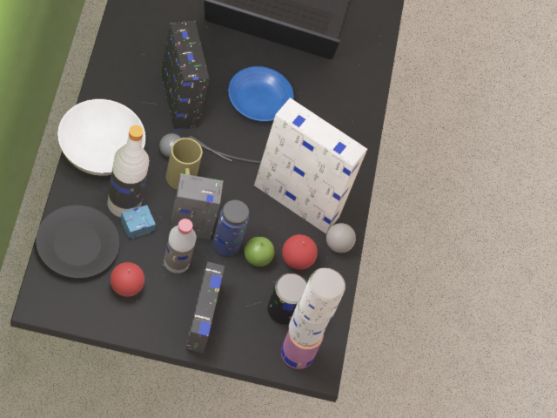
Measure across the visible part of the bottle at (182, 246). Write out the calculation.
True size ≈ 5.4 cm
Opposite edges: (168, 242), (193, 249)
Size in the image = √((193 - 168)² + (249 - 242)²) = 26 px
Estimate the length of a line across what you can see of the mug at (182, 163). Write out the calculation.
True size ≈ 6.8 cm
Opposite edges: (168, 160), (198, 167)
Size in the image = √((198 - 168)² + (167 - 160)²) = 31 px
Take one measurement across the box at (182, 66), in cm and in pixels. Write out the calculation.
True size ≈ 25.4 cm
Opposite edges: (173, 23), (196, 126)
Size in the image = √((196 - 173)² + (126 - 23)²) = 106 px
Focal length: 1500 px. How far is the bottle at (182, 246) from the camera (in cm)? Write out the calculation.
Distance = focal length · true size / size in the image = 1500 · 5.4 / 26 = 311.5 cm
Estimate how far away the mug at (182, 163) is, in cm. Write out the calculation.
Distance = focal length · true size / size in the image = 1500 · 6.8 / 31 = 329.0 cm
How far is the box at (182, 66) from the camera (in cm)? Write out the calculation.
Distance = focal length · true size / size in the image = 1500 · 25.4 / 106 = 359.4 cm
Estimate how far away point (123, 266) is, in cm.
324.4
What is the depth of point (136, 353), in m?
3.236
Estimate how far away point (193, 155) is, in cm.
341.9
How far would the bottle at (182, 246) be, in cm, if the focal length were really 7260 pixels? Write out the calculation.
Distance = focal length · true size / size in the image = 7260 · 5.4 / 26 = 1507.8 cm
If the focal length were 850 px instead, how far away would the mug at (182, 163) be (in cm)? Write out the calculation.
Distance = focal length · true size / size in the image = 850 · 6.8 / 31 = 186.5 cm
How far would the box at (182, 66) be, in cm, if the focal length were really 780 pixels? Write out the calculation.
Distance = focal length · true size / size in the image = 780 · 25.4 / 106 = 186.9 cm
